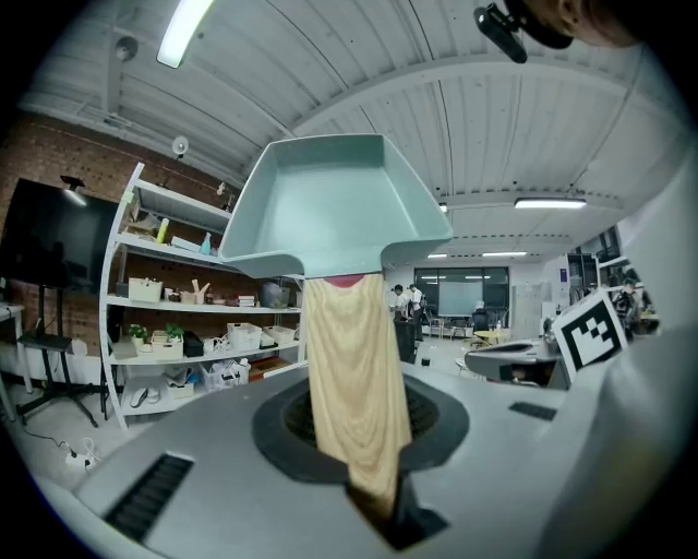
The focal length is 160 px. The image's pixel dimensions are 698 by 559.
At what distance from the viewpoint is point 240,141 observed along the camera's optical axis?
144.3cm

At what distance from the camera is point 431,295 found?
5883mm

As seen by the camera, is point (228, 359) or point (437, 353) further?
point (437, 353)

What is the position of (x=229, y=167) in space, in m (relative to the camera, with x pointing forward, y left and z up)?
(1.840, 1.812, 1.654)

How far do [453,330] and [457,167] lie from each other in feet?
16.673

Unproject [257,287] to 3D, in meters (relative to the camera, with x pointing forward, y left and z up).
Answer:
(2.204, 1.359, -0.128)

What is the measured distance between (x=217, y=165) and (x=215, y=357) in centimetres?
217.7

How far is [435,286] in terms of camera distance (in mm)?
5857

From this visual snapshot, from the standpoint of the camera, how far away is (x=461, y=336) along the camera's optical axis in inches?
195.07

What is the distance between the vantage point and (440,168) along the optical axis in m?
1.787

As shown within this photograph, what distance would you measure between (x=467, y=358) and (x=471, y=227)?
4.094 meters

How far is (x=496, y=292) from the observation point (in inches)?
185.73

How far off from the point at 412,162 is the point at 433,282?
16.509 ft

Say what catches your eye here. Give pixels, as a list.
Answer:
- handle (354, 383)
- pan (333, 209)

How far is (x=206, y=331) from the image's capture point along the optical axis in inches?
61.52

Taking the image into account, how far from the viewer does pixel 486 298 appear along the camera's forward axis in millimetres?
4863

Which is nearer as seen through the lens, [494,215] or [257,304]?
[257,304]

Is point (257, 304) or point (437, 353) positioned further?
point (437, 353)
